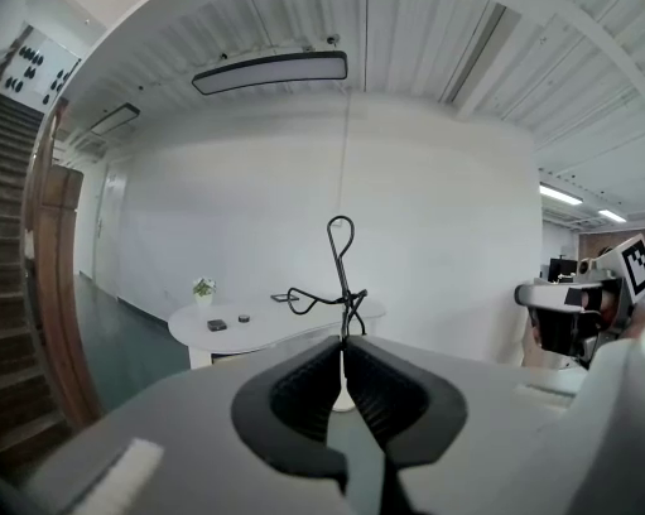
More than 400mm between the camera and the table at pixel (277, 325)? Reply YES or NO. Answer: YES
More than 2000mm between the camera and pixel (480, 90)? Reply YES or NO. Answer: NO
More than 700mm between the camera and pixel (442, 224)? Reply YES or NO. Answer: YES
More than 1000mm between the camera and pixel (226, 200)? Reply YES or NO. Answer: YES
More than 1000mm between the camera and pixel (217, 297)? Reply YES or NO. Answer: YES
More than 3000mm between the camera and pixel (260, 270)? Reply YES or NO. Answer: NO
